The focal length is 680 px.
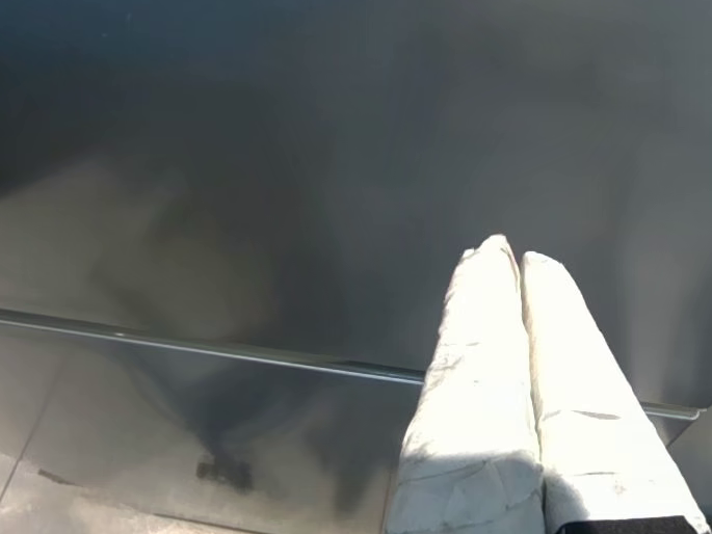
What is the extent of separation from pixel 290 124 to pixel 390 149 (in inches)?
1.28

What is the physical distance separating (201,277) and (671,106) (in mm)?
222

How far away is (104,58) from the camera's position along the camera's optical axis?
220 mm

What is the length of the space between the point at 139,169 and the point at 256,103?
0.223ft

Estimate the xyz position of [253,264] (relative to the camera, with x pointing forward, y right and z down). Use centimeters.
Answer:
(30.5, -4.4, -0.1)

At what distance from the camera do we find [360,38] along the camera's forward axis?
0.187 meters

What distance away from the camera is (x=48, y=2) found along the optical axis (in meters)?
0.207

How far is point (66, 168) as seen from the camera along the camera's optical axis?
0.274 metres

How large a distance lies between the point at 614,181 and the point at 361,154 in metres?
0.083

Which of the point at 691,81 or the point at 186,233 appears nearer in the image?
the point at 691,81

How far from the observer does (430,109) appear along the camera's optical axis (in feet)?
0.662

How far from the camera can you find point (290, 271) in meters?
0.303

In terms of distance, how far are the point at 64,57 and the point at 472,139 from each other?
0.128 metres

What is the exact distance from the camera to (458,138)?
0.685 ft

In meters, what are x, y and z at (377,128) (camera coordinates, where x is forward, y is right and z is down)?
(0.214, 0.008, -0.043)

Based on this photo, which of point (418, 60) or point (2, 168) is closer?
point (418, 60)

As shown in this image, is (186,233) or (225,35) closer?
(225,35)

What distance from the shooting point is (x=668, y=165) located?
195mm

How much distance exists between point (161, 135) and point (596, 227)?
0.501ft

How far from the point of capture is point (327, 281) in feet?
0.998

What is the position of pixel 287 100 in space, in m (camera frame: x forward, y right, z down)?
(0.214, -0.020, -0.051)
